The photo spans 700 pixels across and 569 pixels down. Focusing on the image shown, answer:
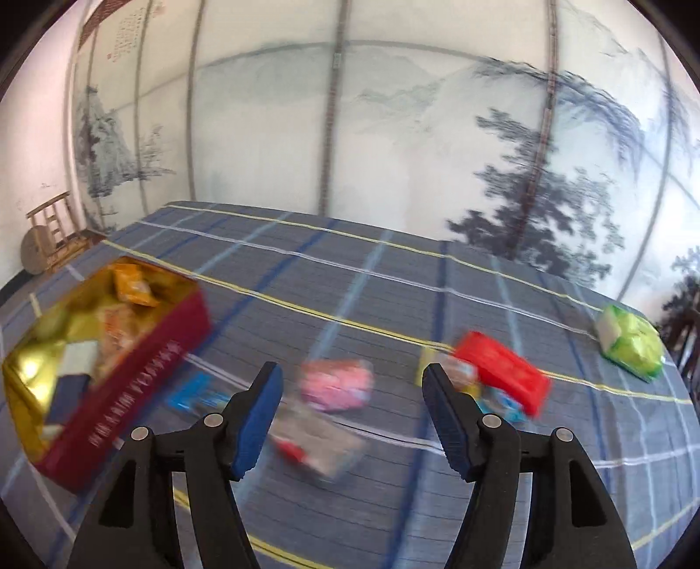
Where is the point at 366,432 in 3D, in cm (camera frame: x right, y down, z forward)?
(1.1, 9.9, 18.0)

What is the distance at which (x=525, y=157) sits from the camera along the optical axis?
1.470 feet

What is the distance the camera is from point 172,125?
2.135 feet

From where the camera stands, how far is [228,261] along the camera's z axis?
35.4cm

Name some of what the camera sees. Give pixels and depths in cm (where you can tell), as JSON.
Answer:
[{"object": "tin", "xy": [131, 376], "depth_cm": 14.7}, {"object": "clear packet", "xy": [319, 442]}, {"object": "green packet", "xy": [630, 342]}, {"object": "red packet", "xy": [502, 372], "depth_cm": 21.8}, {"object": "pink packet", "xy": [337, 385], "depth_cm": 17.9}]

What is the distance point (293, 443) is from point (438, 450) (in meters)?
0.10

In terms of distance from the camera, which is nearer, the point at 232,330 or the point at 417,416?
the point at 417,416

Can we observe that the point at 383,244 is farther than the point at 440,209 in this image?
No

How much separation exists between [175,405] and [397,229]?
60.7 centimetres

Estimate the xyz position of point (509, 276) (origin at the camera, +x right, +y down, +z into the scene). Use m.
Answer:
(0.275, -0.035, 0.409)

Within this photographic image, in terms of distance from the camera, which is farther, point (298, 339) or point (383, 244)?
point (383, 244)

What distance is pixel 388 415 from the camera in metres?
0.19

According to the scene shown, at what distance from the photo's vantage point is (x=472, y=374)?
0.20 m

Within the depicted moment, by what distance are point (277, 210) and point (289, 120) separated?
0.27 meters

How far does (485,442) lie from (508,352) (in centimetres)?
21.5

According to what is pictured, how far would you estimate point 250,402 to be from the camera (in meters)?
0.08

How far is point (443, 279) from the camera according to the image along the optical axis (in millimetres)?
370

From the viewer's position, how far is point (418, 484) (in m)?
0.15
